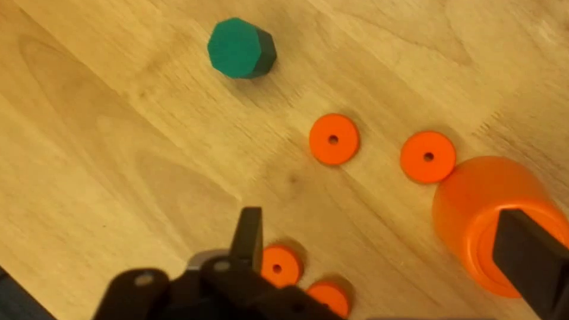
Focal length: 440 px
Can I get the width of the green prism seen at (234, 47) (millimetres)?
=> Approximately 48 millimetres.
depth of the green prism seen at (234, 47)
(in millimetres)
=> Somewhere near 292 millimetres.
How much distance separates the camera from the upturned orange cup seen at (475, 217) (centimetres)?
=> Close to 23.6 centimetres.
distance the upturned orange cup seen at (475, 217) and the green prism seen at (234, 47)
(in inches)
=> Just about 7.2 inches.
